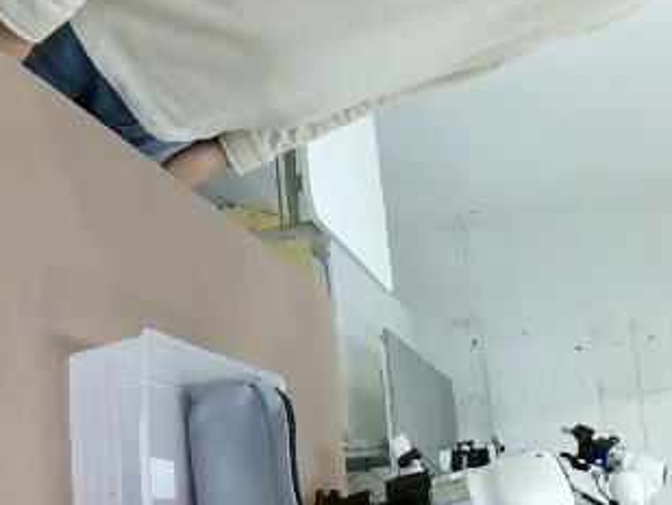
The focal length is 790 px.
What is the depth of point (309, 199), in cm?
133.5
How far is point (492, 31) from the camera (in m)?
0.681
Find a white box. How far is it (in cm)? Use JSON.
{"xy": [129, 421], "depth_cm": 55.4}
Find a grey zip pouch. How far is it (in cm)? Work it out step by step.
Position in the image: (240, 419)
Edges: (196, 504), (300, 490)
Apparent size = √((300 - 196)² + (504 - 490)²) = 105 px
Physical size ≈ 10.1 cm
Distance from the camera = focal length · physical size / apparent size = 790 · 10.1 / 105 = 76.0 cm
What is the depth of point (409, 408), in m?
2.195
